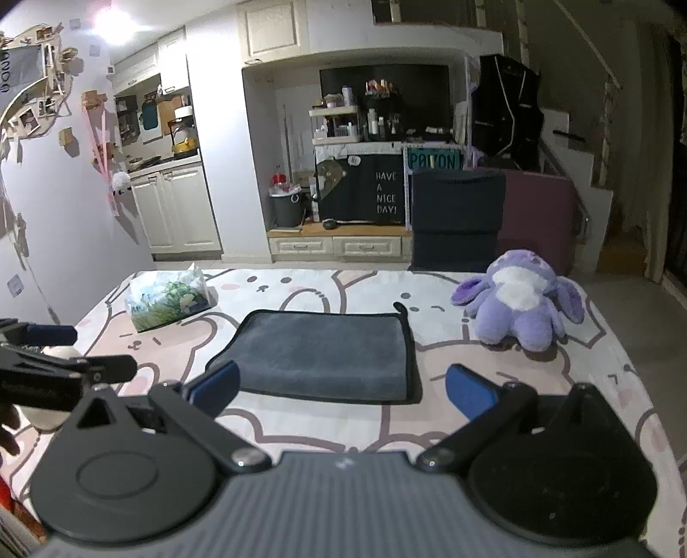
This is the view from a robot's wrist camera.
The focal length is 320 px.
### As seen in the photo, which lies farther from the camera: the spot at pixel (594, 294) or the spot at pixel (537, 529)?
the spot at pixel (594, 294)

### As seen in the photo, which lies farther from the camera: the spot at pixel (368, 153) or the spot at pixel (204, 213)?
the spot at pixel (204, 213)

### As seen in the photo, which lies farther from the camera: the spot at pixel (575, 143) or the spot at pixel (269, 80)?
the spot at pixel (269, 80)

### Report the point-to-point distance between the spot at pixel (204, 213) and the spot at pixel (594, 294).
approximately 3.02 metres

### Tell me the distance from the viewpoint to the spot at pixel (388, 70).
approximately 1.90 metres

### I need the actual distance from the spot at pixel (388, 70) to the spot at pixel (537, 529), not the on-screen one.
approximately 2.50 metres

